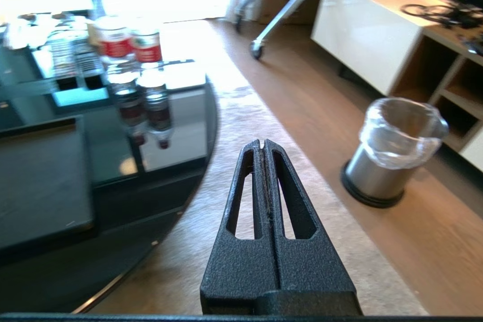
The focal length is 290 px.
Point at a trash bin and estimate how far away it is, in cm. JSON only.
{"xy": [393, 147], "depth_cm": 81.8}
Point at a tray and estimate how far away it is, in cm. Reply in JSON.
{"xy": [12, 188], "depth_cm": 44.2}
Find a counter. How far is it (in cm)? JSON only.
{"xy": [165, 179], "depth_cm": 47.2}
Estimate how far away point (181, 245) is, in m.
0.871
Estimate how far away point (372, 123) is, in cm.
85.3
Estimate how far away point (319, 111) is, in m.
1.379
